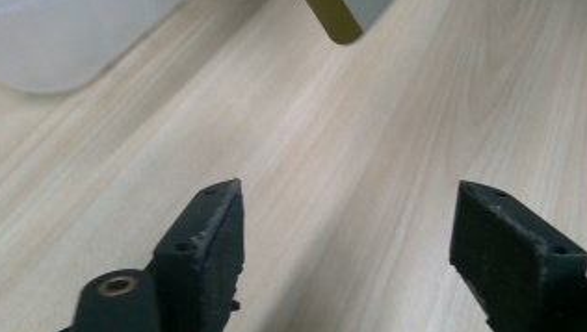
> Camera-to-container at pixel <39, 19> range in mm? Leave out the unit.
131
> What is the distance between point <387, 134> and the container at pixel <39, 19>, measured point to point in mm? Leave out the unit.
136
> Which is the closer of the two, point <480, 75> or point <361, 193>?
point <361, 193>
